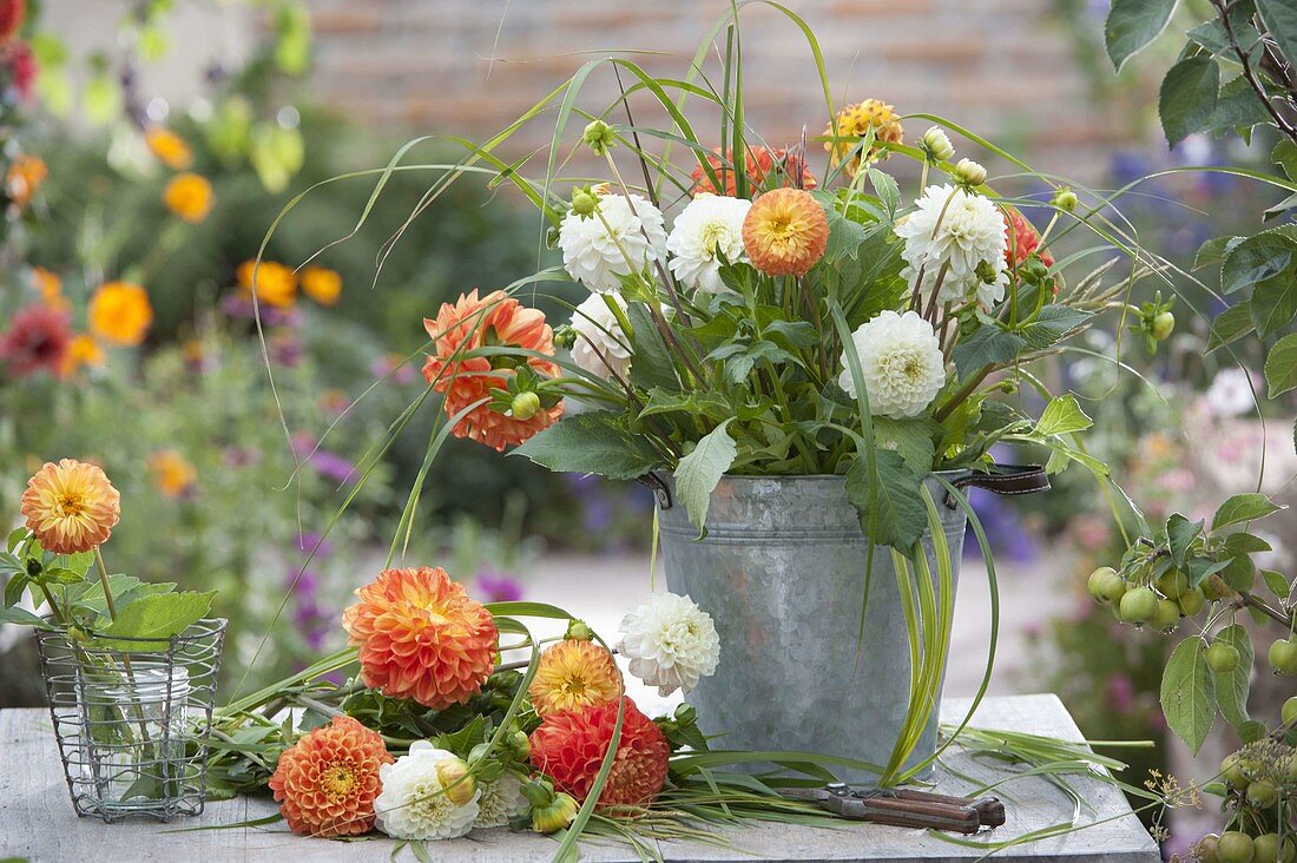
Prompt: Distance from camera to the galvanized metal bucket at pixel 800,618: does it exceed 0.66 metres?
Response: Yes.

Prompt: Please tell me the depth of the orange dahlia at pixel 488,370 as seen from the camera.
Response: 1.61 metres.

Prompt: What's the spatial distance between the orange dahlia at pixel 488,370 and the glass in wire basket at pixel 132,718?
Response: 0.37 metres.

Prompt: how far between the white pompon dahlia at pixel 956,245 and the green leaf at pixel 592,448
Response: 0.31 metres.

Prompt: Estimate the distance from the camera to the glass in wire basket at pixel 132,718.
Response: 1.55 metres.

